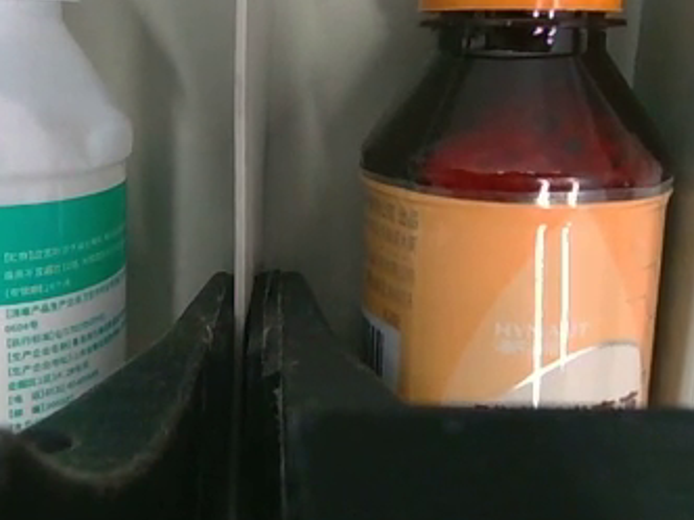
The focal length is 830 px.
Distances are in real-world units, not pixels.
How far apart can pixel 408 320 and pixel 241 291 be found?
0.025 m

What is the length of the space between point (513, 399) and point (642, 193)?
33 mm

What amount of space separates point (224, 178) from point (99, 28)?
0.115 feet

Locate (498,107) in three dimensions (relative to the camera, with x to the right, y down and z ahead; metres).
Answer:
(0.020, -0.020, 0.110)

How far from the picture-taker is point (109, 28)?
141mm

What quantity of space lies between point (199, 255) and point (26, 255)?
4.6 cm

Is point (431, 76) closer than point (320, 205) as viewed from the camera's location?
Yes

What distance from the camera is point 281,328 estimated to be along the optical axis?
0.365ft

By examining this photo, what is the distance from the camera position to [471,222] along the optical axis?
11.0 centimetres

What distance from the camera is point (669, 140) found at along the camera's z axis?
127mm

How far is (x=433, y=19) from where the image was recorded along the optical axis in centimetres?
11.7

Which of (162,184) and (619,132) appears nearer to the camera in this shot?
(619,132)

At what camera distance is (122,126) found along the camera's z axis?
120 mm

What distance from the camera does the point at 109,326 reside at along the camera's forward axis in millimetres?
122

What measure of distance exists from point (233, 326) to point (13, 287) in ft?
0.107

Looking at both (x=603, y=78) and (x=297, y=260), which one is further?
(x=297, y=260)

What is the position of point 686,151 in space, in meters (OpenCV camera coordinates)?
(0.050, -0.016, 0.122)

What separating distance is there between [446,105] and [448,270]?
0.89 inches

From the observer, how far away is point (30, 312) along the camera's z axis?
0.363 ft

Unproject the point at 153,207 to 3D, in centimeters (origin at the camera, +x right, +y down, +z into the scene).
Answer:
(-3.6, -1.0, 14.9)

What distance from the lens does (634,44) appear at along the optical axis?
0.445 feet
